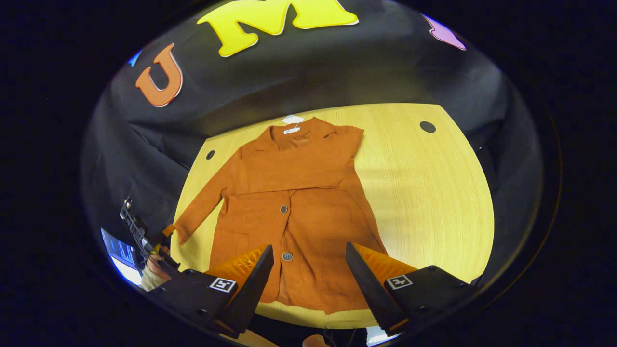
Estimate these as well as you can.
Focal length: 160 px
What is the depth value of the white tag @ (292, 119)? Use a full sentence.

The depth of the white tag @ (292, 119) is 541 mm.

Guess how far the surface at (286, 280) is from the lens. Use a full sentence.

Judging by eye, the surface at (286, 280) is 268 mm from the camera.

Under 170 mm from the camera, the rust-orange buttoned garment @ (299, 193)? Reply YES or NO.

NO

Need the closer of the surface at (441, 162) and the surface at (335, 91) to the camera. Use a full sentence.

Checking the surface at (441, 162) against the surface at (335, 91), the one with less depth is the surface at (441, 162).

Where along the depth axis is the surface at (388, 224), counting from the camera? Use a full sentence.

The depth of the surface at (388, 224) is 284 mm.

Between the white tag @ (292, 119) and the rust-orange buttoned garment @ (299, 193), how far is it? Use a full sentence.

The estimated distance from the white tag @ (292, 119) to the rust-orange buttoned garment @ (299, 193) is 338 mm.

